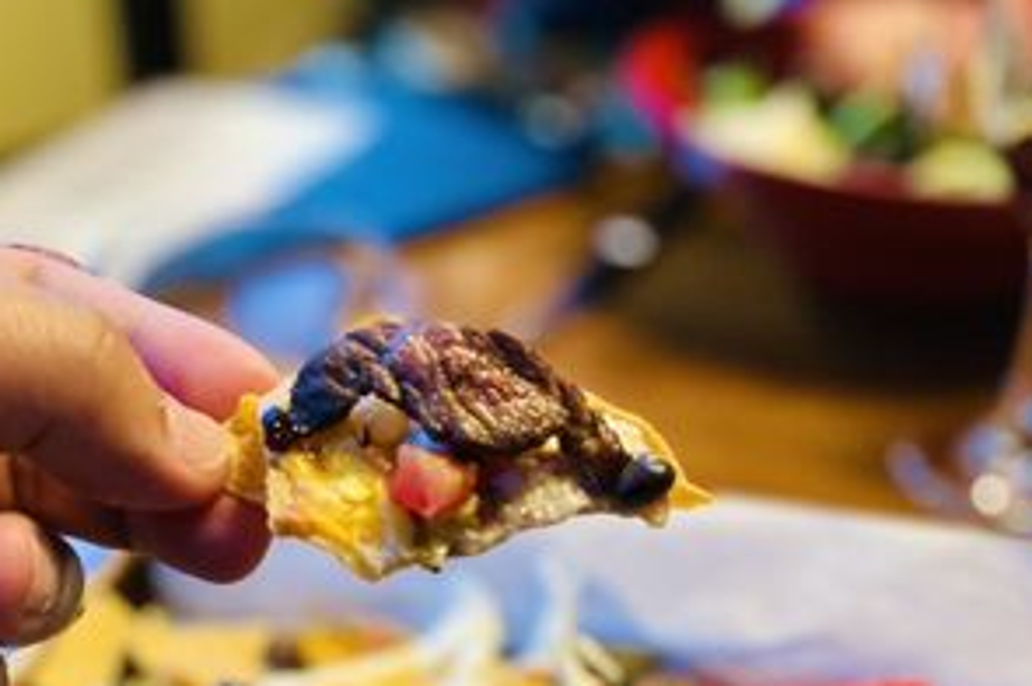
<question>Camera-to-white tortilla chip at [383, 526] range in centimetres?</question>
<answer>38.7 cm</answer>
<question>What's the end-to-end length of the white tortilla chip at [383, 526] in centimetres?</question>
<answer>6.9 cm</answer>
